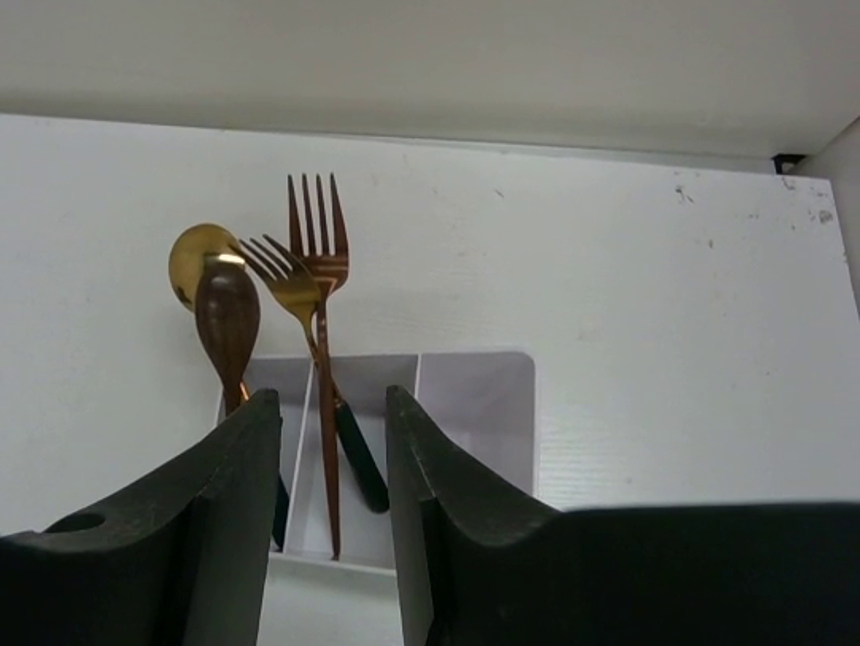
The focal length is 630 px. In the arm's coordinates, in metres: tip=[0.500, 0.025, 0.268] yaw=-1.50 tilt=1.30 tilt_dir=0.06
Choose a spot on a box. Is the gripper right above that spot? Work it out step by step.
Box: pixel (479, 412)
Spot straight below the gripper: (345, 520)
Gap right in the image ~ 0.075 m
Gap up in the image ~ 0.052 m
Image right, in the arm's axes = (cos(yaw), sin(yaw)) = (cos(-1.50), sin(-1.50)) = (0.071, -0.997)
Image up, in the arm's axes = (-sin(yaw), cos(yaw)) = (0.997, 0.071)
Move = gap right * image right + gap up * image up = 0.075 * (0.071, -0.997) + 0.052 * (0.997, 0.071) = (0.057, -0.071) m
Target = tip + move = (0.500, 0.025) + (0.057, -0.071) = (0.557, -0.046) m
Length of the move = sqrt(0.057**2 + (-0.071)**2) = 0.091 m
Lined up (within 0.02 m)? 0.091 >= 0.02, so no
